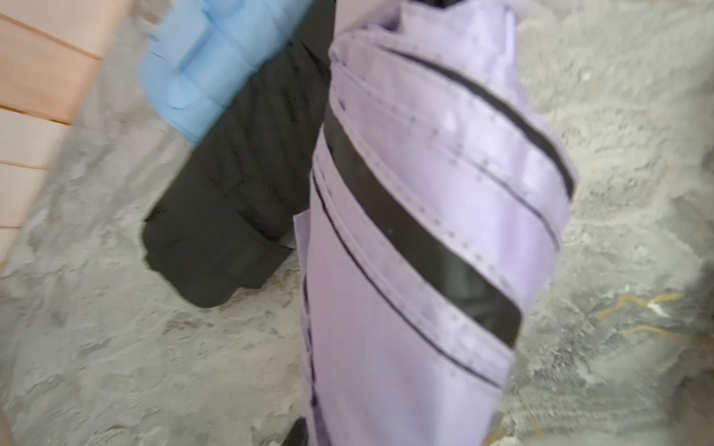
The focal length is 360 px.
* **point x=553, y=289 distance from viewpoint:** 14.2cm.
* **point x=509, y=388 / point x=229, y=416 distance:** 16.1cm.
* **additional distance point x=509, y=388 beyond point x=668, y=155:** 2.2cm.
